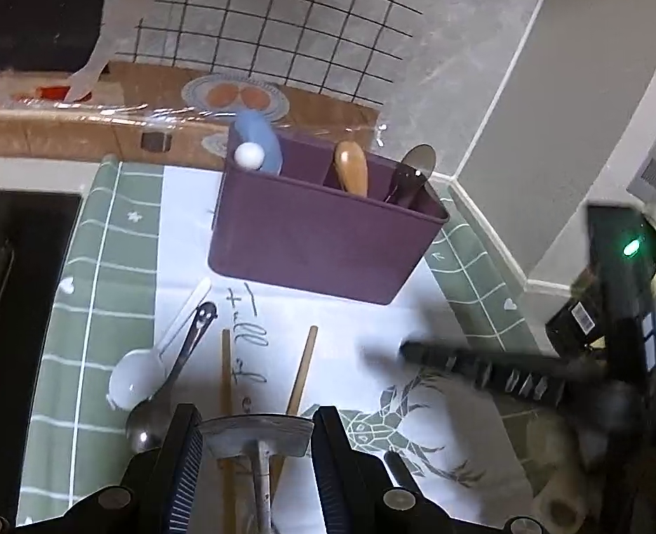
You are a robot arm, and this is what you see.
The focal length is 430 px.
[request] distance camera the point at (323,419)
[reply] 11 centimetres
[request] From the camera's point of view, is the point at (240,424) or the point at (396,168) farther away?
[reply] the point at (396,168)
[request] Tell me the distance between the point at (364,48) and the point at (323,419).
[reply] 43 centimetres
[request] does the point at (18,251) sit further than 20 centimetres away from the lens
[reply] yes
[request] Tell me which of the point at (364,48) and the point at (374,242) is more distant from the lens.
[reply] the point at (364,48)
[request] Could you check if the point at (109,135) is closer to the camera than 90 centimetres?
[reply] yes
